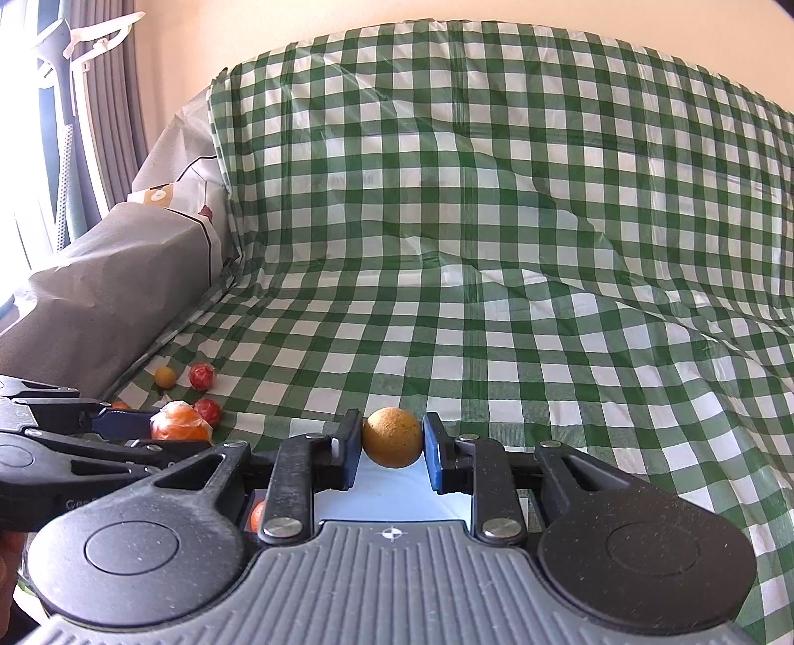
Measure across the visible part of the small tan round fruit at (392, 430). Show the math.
Actual size ~ 2.1 cm
Opposite edges: (392, 407), (392, 468)
Apparent size = 468 - 407 = 61 px
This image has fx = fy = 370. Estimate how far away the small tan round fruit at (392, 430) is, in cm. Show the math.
Depth = focal length * actual size / apparent size = 370 * 2.1 / 61 = 12.7 cm
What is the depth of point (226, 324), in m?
0.494
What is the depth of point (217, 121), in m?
0.552
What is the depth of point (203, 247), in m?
0.501
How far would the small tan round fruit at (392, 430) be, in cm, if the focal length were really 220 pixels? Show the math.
Depth = focal length * actual size / apparent size = 220 * 2.1 / 61 = 7.6 cm
